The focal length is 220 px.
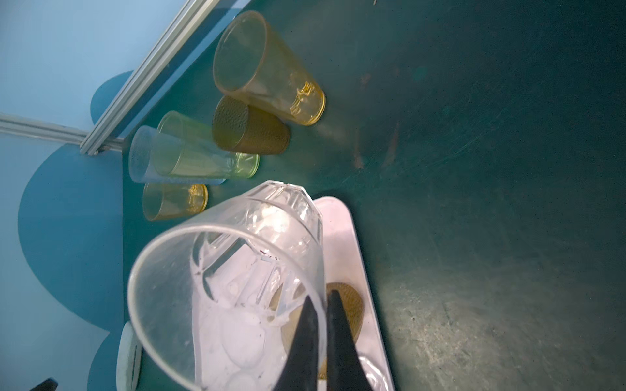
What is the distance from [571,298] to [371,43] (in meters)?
0.321

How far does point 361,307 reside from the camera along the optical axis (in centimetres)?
25.9

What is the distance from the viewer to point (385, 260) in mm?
263

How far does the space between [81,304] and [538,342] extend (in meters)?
0.936

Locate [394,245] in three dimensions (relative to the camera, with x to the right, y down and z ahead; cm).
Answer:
(9.4, 7.2, 25.9)

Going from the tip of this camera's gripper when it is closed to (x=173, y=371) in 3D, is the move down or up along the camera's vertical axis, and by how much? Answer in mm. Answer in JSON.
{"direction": "down", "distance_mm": 29}

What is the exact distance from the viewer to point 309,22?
36.4cm

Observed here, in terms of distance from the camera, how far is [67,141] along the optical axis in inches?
26.75

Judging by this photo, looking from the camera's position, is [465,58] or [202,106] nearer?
[465,58]

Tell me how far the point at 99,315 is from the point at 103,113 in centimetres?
54.1

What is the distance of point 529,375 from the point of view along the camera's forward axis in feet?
0.625

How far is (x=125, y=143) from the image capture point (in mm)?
755

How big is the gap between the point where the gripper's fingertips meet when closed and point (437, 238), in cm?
19.5

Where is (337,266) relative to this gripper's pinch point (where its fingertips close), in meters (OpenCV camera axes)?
(0.032, 0.058, 0.199)

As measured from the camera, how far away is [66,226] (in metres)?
0.617

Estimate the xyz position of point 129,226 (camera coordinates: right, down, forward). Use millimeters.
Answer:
(-561, 134, 668)

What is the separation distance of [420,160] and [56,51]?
761 mm

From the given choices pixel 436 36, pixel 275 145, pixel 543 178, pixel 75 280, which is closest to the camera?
pixel 543 178

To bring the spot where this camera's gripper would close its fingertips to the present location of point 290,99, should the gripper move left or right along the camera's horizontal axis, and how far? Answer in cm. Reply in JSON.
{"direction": "left", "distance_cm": 2.9}

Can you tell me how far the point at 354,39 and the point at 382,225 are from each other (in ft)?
0.809

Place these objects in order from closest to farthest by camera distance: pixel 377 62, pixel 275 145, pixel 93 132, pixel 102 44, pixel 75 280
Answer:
1. pixel 377 62
2. pixel 275 145
3. pixel 102 44
4. pixel 75 280
5. pixel 93 132

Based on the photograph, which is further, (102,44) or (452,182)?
(102,44)

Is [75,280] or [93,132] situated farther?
[93,132]

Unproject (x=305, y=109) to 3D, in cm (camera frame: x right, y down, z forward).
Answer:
(-1.2, -9.0, 30.4)

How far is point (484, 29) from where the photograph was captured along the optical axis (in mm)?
232

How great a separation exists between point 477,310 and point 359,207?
15.0 centimetres

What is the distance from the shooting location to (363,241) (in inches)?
11.00
